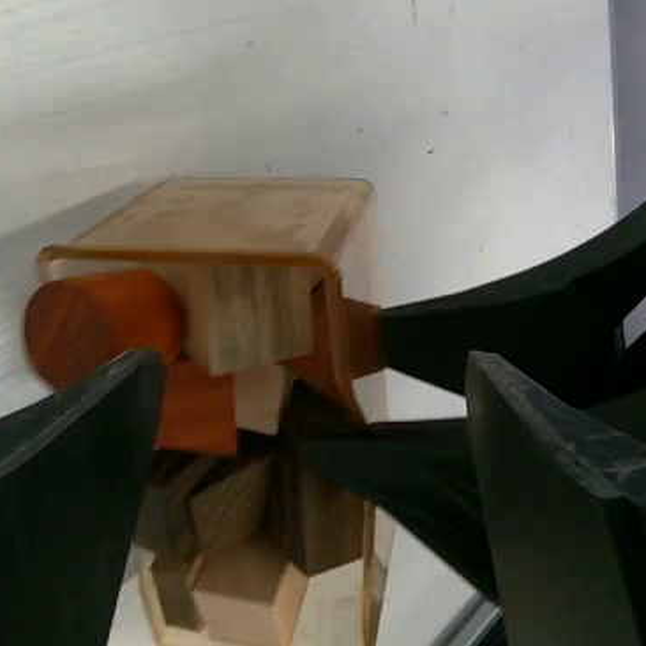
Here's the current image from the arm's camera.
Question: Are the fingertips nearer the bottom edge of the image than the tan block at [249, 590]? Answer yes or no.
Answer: no

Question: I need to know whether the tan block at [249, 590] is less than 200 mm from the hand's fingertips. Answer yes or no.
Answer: yes

